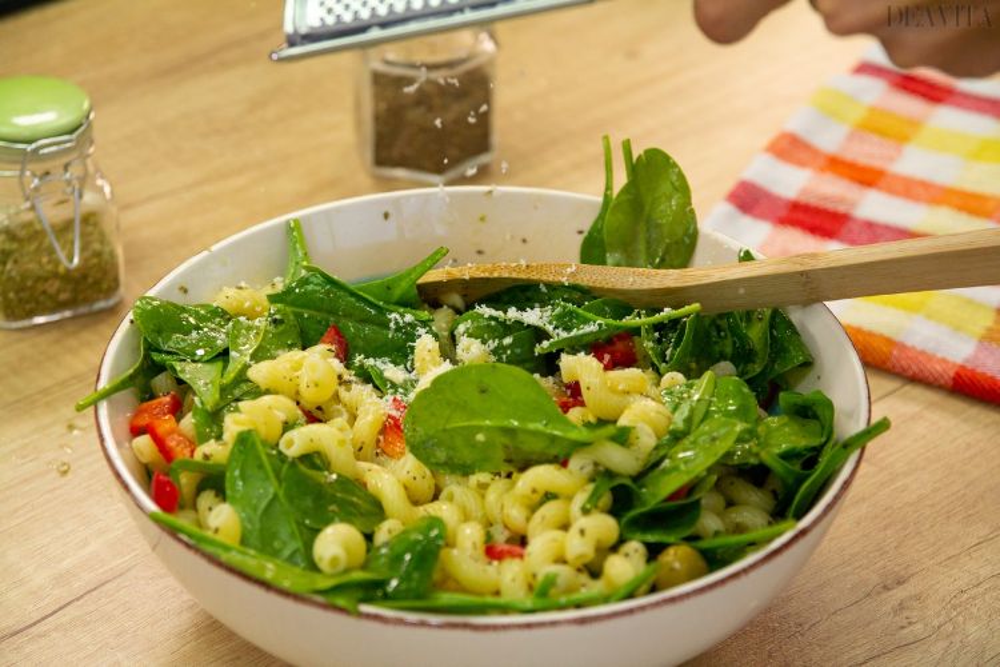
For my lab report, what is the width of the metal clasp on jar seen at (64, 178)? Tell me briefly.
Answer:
About 2.7 centimeters.
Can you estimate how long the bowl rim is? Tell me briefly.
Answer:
Estimated 20.4 centimeters.
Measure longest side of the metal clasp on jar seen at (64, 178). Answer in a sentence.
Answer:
I'd guess 5.1 centimeters.
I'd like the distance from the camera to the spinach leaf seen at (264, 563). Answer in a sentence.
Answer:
That's 53.8 centimeters.
